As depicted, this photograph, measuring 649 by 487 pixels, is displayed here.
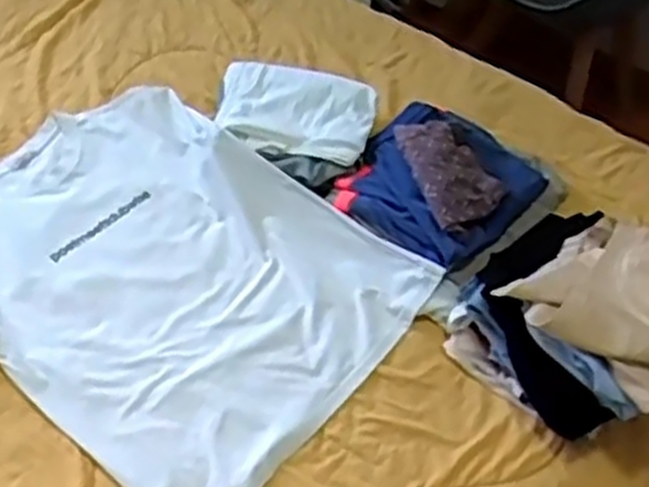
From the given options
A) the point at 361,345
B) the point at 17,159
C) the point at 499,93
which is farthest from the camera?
the point at 499,93

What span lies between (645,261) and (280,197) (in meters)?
0.516

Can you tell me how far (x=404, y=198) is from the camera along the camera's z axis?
1.269 m

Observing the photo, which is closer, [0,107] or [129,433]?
[129,433]

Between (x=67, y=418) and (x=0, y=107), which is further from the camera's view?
(x=0, y=107)

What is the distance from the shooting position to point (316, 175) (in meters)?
1.301

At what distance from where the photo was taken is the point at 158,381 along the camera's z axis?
1.098m

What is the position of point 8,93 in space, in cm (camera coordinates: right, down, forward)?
(-52.2, -24.8, 138.6)

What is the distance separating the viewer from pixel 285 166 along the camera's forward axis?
131.1 centimetres

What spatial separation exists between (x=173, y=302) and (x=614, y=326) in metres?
0.579

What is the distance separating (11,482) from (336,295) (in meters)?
0.491

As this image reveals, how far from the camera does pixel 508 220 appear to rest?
130.4 cm

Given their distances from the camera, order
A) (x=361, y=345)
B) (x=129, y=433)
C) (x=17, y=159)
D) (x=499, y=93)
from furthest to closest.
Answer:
(x=499, y=93) → (x=17, y=159) → (x=361, y=345) → (x=129, y=433)

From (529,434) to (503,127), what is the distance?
1.930ft

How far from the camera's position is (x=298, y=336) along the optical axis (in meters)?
1.172

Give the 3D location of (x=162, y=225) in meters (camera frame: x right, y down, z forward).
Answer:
(-0.245, -0.028, 1.280)

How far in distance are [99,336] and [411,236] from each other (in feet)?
1.532

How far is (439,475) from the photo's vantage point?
3.494 ft

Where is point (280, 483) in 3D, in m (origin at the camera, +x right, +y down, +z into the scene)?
(-0.054, 0.293, 1.047)

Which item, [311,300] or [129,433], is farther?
[311,300]

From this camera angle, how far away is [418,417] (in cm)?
111.8

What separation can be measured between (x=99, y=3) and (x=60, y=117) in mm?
252

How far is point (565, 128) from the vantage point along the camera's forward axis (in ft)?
4.887
